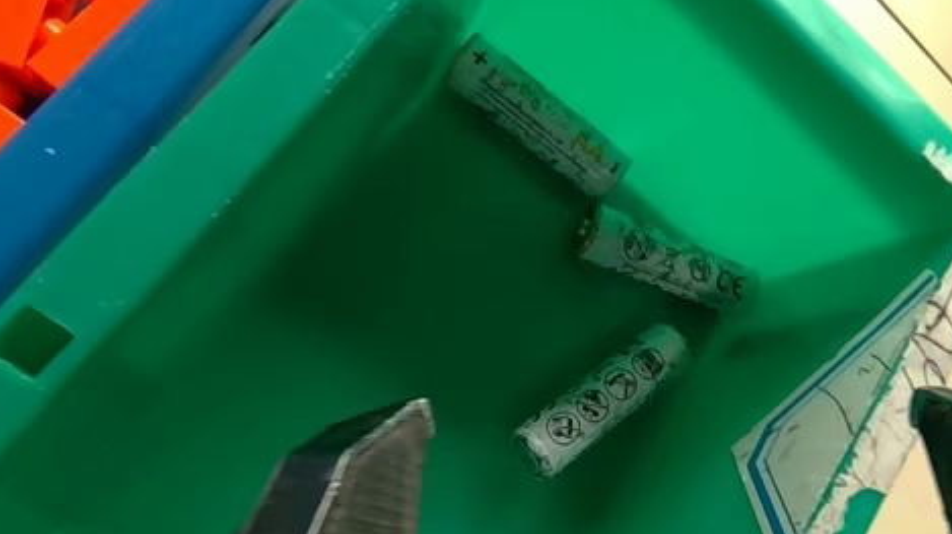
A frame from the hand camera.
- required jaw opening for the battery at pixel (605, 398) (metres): 0.014
